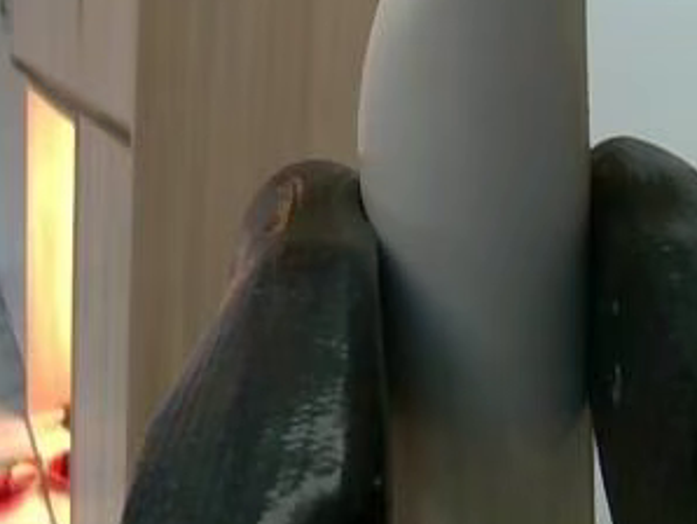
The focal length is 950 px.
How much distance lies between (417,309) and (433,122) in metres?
0.017

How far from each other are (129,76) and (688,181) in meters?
0.898

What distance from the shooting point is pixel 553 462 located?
3.53 inches

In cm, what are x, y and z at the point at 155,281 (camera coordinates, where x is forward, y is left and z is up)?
(95.9, 19.6, -1.8)

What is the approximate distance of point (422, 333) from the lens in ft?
0.279

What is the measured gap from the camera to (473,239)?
0.080 meters

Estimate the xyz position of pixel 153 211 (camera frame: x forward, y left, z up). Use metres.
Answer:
(0.941, 0.196, 0.052)

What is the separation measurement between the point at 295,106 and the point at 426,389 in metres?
0.907

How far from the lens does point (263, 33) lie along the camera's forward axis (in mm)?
942

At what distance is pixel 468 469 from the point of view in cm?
9.1

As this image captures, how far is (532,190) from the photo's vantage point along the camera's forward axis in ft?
0.260

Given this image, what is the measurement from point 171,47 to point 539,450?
0.870 metres

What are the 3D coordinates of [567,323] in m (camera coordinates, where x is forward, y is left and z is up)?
(0.084, -0.019, -0.005)

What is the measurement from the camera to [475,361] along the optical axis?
0.085 m

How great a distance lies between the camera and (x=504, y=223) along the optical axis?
0.080 m

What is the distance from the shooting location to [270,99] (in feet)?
3.156
